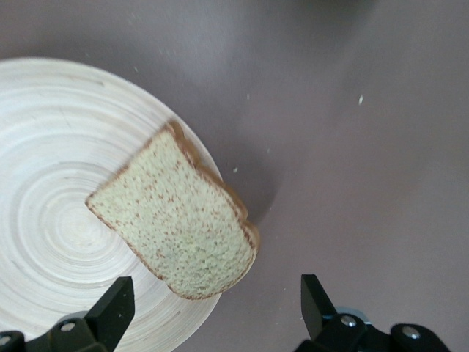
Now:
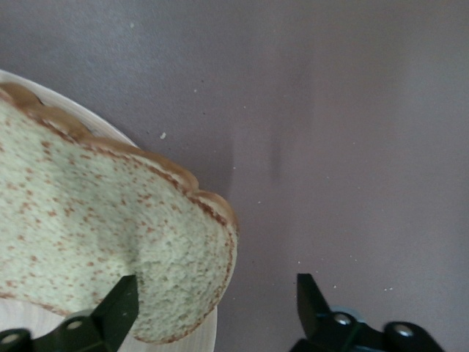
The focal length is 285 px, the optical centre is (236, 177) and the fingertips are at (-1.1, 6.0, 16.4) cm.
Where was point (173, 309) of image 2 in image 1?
[199, 281]
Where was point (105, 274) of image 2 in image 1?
[170, 242]
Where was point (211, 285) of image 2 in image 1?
[228, 278]
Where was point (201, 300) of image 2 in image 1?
[218, 283]
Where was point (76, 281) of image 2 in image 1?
[152, 238]
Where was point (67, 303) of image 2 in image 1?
[140, 248]
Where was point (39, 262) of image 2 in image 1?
[139, 218]
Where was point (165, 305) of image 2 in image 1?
[196, 276]
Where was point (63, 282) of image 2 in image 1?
[145, 235]
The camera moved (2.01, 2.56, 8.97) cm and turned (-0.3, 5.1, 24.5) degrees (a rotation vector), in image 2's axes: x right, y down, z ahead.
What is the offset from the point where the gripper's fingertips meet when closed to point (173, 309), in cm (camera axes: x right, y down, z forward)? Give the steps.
Same point in image 1: (199, 281)
Lens distortion: small
Corrected for the turn = (199, 281) rotated by (0.3, -5.1, -24.5) degrees = (221, 292)
Shift in x = 221 − 173 = 48 px
Pixels from centre = 221 − 236 = -15 px
Depth = (focal length × move right − pixels from centre × move ahead) ÷ shift = (285 × 2.01 − (-15) × 8.97) ÷ 48 = (572.85 − (-134.55)) ÷ 48 = 707.4 ÷ 48 = 14.7 cm
Right of the camera = (x − centre x) × depth ÷ focal length = (173 − 236) × 14.7 ÷ 285 = -3.2 cm
Down from the camera = (y − centre y) × depth ÷ focal length = (309 − 177) × 14.7 ÷ 285 = 6.8 cm
From the fingertips = (right, down, depth) − fingertips = (-3.2, 6.8, 14.7) − (-1.1, 6.0, 16.4) = (-2.1, 0.8, -1.7) cm
Would closing now pinch that exact spot? maybe
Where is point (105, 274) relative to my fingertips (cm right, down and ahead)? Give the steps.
Same point in image 1: (170, 242)
Lens distortion: small
Corrected for the turn = (170, 242) rotated by (0.3, -5.1, -24.5) degrees = (177, 269)
Shift in x = 177 − 105 = 72 px
Pixels from centre = 177 − 236 = -59 px
Depth = (focal length × move right − pixels from centre × move ahead) ÷ shift = (285 × 2.01 − (-59) × 8.97) ÷ 72 = (572.85 − (-529.23)) ÷ 72 = 1102.08 ÷ 72 = 15.3 cm
Right of the camera = (x − centre x) × depth ÷ focal length = (105 − 236) × 15.3 ÷ 285 = -7.0 cm
Down from the camera = (y − centre y) × depth ÷ focal length = (274 − 177) × 15.3 ÷ 285 = 5.2 cm
From the fingertips = (right, down, depth) − fingertips = (-7.0, 5.2, 15.3) − (-1.1, 6.0, 16.4) = (-5.9, -0.8, -1.1) cm
Would closing now pinch that exact spot? no
